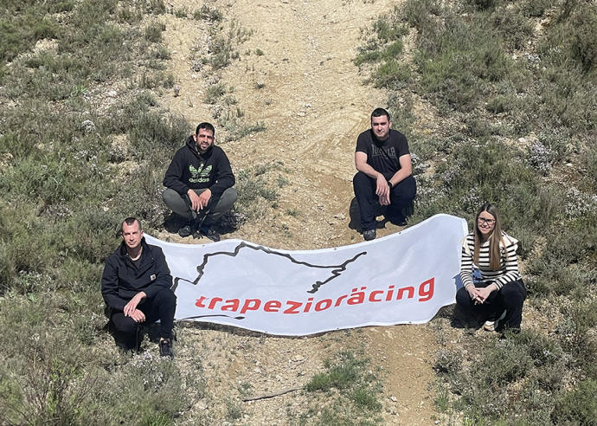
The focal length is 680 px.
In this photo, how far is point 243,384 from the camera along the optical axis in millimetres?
6898

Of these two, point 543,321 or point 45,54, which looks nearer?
point 543,321

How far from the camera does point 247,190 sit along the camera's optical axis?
34.0 feet

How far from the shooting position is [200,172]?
9133 mm

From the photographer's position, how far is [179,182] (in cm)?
902

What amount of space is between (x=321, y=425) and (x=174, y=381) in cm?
152

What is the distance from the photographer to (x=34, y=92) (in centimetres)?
1275

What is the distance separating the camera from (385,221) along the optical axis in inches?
382

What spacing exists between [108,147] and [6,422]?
6.63 metres

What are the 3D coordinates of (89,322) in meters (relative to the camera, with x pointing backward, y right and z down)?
(-7.32, -2.25, 1.18)

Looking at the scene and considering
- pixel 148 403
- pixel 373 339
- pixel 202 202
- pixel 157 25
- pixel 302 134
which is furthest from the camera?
pixel 157 25

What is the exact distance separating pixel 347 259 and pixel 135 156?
4505mm

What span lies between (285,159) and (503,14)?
6365mm

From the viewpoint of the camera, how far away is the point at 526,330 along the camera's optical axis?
7.13 m

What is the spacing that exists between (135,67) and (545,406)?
35.0 feet

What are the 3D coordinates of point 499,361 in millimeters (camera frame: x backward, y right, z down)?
(-6777, 2002, 1477)

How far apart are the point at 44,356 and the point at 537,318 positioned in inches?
206

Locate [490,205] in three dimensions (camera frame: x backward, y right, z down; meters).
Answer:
(-7.02, 1.98, -0.08)

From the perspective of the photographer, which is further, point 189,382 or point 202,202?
point 202,202

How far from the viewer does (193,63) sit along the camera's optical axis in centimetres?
1449

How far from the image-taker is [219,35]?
15445mm

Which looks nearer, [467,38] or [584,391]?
[584,391]

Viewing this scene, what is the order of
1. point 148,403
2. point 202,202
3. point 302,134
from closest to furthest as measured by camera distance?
point 148,403
point 202,202
point 302,134
